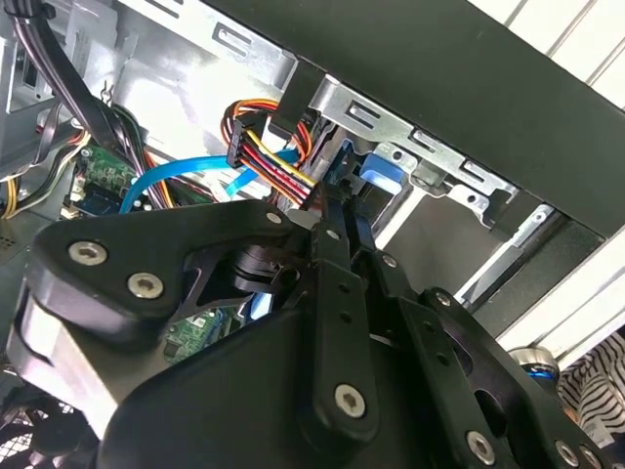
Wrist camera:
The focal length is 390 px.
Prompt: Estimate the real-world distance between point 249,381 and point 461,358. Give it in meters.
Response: 0.064 meters

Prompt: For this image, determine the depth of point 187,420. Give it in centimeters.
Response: 5.6 centimeters

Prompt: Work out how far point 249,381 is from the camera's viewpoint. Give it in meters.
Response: 0.066 meters

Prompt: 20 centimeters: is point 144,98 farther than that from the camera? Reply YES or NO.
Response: YES

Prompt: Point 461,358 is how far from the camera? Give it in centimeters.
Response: 10.4 centimeters

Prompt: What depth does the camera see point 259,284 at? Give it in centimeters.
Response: 10.7 centimeters

